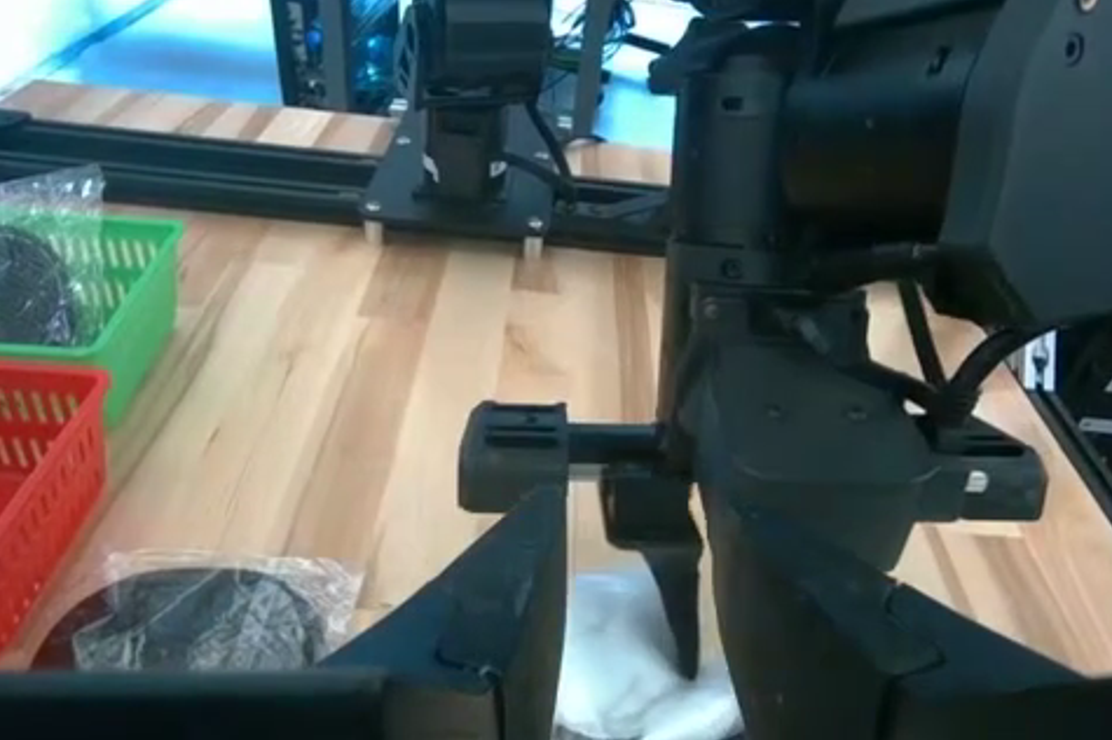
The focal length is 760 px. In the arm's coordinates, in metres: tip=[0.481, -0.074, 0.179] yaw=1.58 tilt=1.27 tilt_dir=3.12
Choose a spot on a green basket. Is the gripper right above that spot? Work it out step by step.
Green basket: at (141, 240)
Where the gripper would land: below the picture
Gap right in the picture ≈ -0.232 m
Gap up in the picture ≈ 0.283 m
Picture right, in the arm's axes = (cos(yaw), sin(yaw)) = (cos(1.58), sin(1.58)) = (-0.009, 1.000)
Picture up, in the arm's axes = (-sin(yaw), cos(yaw)) = (-1.000, -0.009)
Move = gap right × picture right + gap up × picture up = -0.232 × (-0.009, 1.000) + 0.283 × (-1.000, -0.009) = (-0.281, -0.235) m
New position = tip + move = (0.481, -0.074) + (-0.281, -0.235) = (0.200, -0.309) m
Distance to move = √((-0.281)² + (-0.235)²) = 0.366 m
Lined up (within 0.02 m)? 0.366 ≥ 0.02, so no
